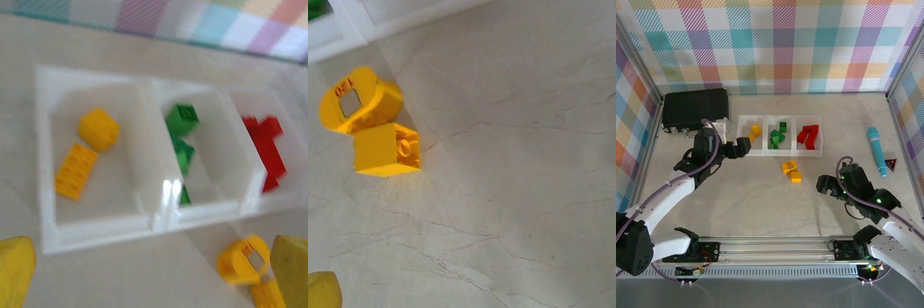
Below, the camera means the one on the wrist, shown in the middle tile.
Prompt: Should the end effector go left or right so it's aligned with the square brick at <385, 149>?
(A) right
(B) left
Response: B

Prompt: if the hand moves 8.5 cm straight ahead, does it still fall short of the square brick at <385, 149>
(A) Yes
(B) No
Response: A

